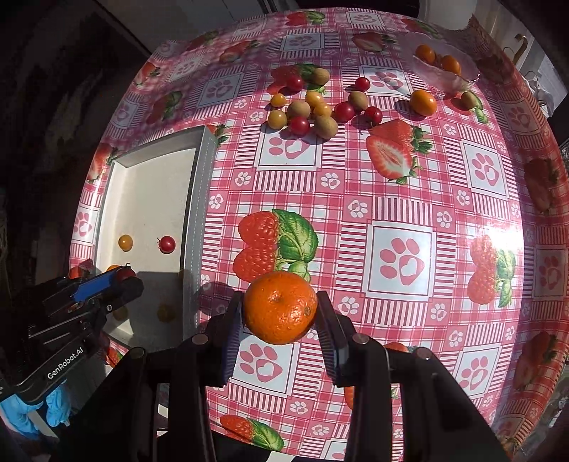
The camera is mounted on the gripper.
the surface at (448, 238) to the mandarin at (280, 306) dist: 0.194 meters.
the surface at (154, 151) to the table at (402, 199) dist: 0.343 meters.
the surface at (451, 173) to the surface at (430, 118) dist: 0.080 meters.
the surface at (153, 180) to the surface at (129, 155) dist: 0.075 meters.
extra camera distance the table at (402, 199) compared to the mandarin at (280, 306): 0.095 meters.
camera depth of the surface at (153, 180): 0.285 meters.
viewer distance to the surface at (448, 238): 0.177 meters.
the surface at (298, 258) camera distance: 0.214 meters.
